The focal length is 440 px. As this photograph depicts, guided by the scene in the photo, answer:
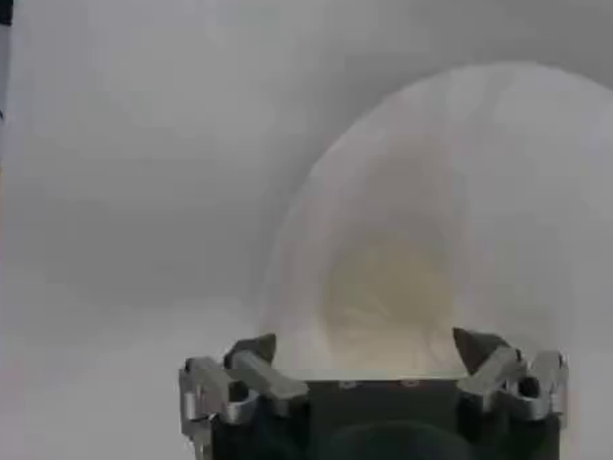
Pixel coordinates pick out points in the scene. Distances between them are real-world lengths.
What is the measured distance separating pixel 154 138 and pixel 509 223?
0.22m

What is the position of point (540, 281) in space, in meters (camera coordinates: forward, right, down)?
(0.272, 0.154, 0.034)

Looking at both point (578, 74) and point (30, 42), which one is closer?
point (30, 42)

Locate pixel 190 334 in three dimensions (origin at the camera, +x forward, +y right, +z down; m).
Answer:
(0.256, -0.066, 0.060)

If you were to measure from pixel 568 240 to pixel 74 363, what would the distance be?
30.9 cm

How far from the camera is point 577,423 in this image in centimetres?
27.4

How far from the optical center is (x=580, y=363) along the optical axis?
27.5 centimetres

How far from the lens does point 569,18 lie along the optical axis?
277 millimetres

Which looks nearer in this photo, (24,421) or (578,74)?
(24,421)

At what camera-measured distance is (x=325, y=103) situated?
26.3cm

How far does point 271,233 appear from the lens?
0.853 ft

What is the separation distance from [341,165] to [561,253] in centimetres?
16.1

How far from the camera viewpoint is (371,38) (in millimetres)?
265

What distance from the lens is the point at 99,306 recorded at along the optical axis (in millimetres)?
252

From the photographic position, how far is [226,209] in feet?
0.85

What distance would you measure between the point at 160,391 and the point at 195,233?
0.301 ft

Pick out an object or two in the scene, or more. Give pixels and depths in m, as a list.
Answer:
- bun [378,297]: 0.260 m
